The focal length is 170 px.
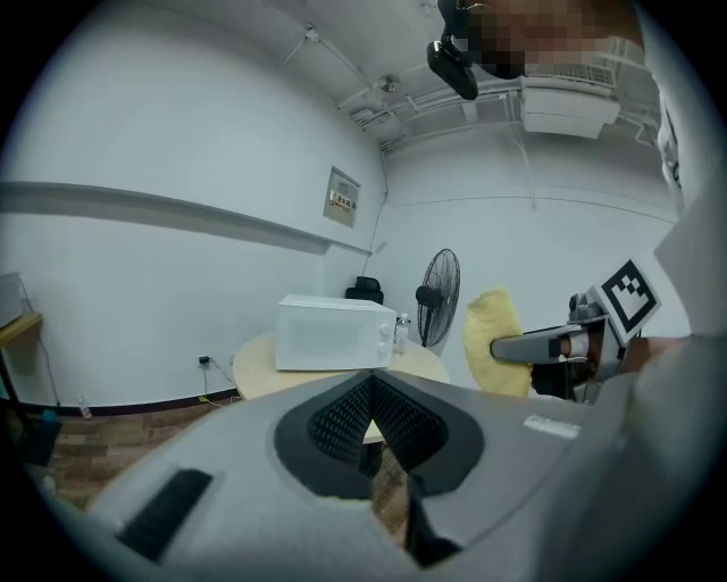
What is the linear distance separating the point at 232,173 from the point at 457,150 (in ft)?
7.461

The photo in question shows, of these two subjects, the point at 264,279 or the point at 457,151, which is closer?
the point at 264,279

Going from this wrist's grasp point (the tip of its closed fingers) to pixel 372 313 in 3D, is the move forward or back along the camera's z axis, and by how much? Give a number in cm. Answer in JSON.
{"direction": "forward", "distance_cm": 54.8}

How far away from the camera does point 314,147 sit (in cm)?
130.2

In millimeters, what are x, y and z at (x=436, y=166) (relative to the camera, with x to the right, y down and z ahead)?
(842, -1489, 1738)

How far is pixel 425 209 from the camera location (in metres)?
1.849

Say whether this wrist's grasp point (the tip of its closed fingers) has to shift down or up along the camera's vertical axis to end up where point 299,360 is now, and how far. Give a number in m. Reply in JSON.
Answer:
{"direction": "down", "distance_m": 0.212}

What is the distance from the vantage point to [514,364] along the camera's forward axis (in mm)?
152

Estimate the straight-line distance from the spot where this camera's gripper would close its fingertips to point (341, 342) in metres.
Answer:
0.550

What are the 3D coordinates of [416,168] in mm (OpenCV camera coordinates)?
(630, -1547, 1896)

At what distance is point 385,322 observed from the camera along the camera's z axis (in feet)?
2.231

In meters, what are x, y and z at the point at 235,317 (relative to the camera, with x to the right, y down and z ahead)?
(-1.054, 0.229, 1.174)

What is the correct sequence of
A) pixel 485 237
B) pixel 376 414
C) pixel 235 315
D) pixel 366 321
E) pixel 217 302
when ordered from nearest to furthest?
pixel 376 414, pixel 366 321, pixel 217 302, pixel 235 315, pixel 485 237

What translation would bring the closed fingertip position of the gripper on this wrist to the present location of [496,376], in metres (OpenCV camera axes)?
(0.150, 0.054, 0.057)

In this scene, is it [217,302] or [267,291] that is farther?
[267,291]

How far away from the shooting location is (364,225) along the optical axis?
1998mm

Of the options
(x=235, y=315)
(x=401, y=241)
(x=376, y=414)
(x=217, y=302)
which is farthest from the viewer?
(x=401, y=241)

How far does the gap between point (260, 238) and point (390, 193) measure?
5.641ft

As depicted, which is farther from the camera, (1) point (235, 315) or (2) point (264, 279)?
(2) point (264, 279)

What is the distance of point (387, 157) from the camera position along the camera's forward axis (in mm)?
2137

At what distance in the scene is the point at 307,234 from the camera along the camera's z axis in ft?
4.952

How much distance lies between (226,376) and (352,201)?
213.8 cm

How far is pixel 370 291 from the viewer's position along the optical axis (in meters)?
2.067

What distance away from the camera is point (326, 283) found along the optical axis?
1.760m

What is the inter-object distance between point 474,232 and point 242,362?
2.042m

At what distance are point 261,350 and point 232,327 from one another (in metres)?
0.750

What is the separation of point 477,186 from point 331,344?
2031 mm
